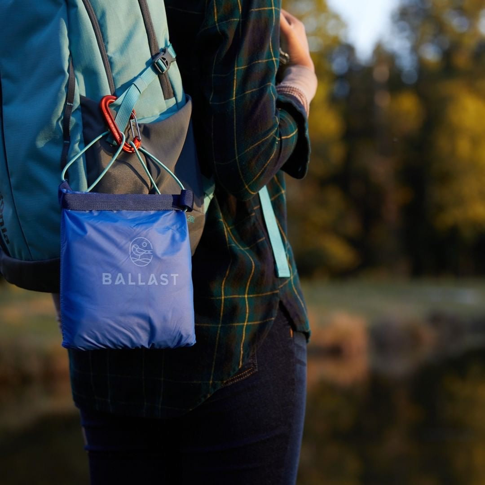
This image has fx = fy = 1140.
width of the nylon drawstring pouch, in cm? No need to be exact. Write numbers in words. sixteen centimetres
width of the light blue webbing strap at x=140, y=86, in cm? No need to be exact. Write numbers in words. two centimetres
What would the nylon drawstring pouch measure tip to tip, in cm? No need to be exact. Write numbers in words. twenty-six centimetres
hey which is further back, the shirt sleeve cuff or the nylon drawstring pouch the shirt sleeve cuff
